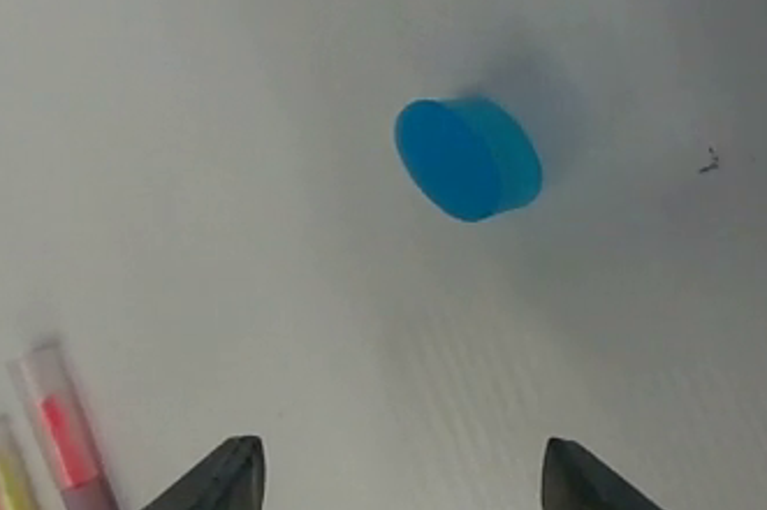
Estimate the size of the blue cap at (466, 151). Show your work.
Physical size ~ 2.2 cm
Edges: (450, 101), (488, 215)
Size in the image = sqrt((488 - 450)**2 + (215 - 101)**2) = 120 px
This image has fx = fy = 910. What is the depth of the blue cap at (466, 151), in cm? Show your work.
Distance from the camera = focal length * physical size / size in the image = 910 * 2.2 / 120 = 16.7 cm
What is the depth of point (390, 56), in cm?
19.5
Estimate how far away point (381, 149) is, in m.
0.200
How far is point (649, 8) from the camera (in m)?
0.174
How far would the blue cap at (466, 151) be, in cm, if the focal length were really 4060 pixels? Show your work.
Distance from the camera = focal length * physical size / size in the image = 4060 * 2.2 / 120 = 74.4 cm
